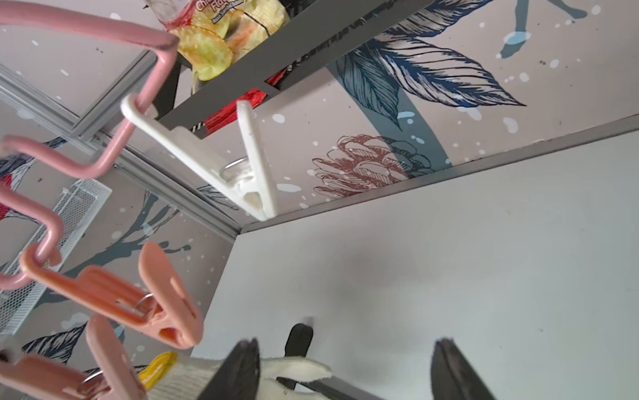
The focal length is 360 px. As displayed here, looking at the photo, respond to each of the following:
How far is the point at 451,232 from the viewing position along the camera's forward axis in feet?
1.74

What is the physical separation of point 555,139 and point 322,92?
0.36m

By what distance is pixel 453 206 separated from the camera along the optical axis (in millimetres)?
549

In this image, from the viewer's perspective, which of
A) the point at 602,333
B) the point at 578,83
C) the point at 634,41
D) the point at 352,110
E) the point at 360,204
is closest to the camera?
the point at 602,333

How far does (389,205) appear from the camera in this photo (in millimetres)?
644

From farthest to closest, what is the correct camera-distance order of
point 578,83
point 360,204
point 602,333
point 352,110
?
point 360,204 > point 352,110 > point 578,83 > point 602,333

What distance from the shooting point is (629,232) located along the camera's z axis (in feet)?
1.24

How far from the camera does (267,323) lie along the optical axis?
0.72 metres

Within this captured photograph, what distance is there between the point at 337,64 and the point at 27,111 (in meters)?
0.64

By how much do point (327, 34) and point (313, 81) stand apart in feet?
0.96

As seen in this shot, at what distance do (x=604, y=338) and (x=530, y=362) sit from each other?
0.07 meters

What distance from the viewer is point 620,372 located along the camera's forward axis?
1.111 feet

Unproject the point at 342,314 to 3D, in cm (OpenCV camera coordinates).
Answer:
(3.8, 16.5, 60.3)

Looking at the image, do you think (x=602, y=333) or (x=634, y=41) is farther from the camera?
(x=634, y=41)

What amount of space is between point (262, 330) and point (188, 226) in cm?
36.8

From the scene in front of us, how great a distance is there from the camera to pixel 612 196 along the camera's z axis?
0.40 metres

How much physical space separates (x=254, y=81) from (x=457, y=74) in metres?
0.30

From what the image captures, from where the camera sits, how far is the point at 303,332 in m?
0.62

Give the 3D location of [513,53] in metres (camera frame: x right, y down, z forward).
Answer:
(0.257, -0.181, 0.444)

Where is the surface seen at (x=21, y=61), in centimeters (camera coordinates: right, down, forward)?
(-55.1, -24.3, 67.7)

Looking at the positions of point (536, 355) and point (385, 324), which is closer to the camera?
point (536, 355)

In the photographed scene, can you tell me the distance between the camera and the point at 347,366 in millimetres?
551
